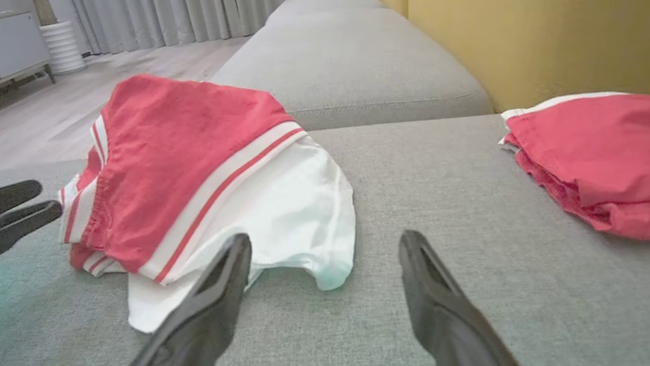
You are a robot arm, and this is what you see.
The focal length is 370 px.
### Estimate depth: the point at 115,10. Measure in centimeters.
344.0 centimeters

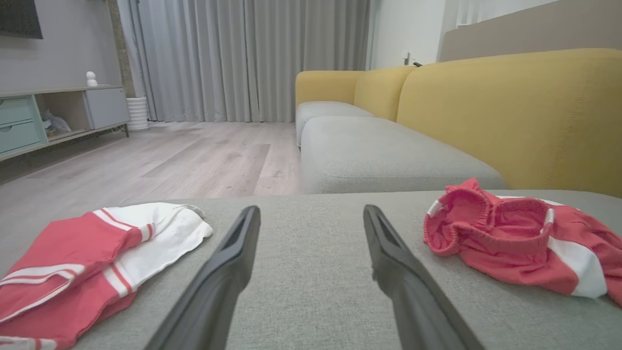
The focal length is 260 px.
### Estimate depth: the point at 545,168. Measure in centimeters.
67.6 centimeters

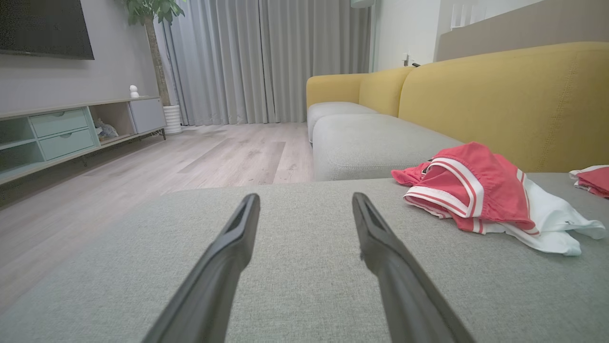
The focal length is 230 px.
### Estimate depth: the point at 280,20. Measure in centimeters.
326.4 centimeters

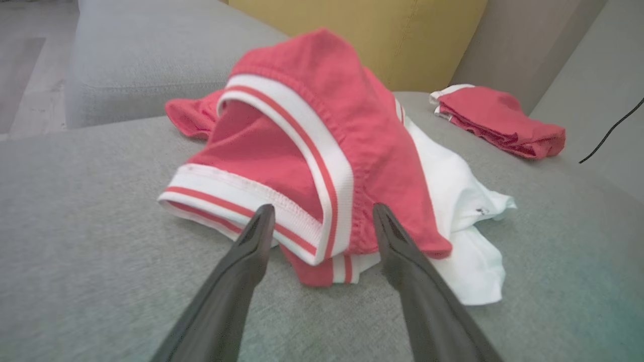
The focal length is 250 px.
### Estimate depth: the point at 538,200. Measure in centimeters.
23.6 centimeters

